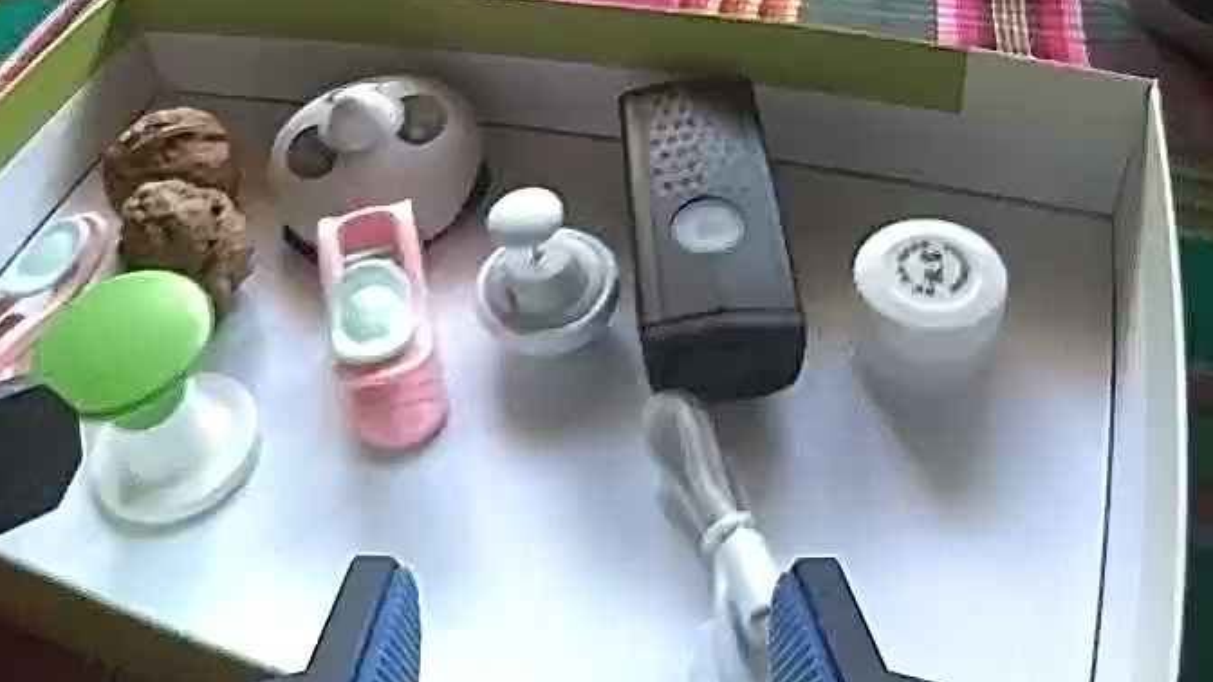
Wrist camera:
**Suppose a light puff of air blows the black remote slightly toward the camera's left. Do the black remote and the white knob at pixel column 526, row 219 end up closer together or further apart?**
closer together

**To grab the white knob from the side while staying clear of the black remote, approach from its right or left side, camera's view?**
left

